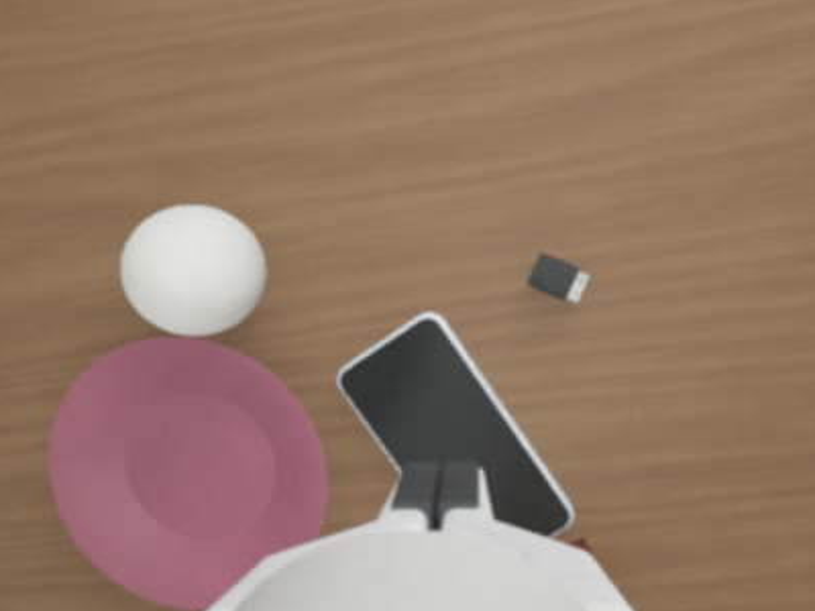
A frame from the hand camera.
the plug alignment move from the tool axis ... 0.049 meters to the right, 0.037 meters up
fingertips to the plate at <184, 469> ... 0.281 meters
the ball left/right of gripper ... left
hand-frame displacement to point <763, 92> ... 0.154 meters to the right, 0.132 meters up, 0.190 meters forward
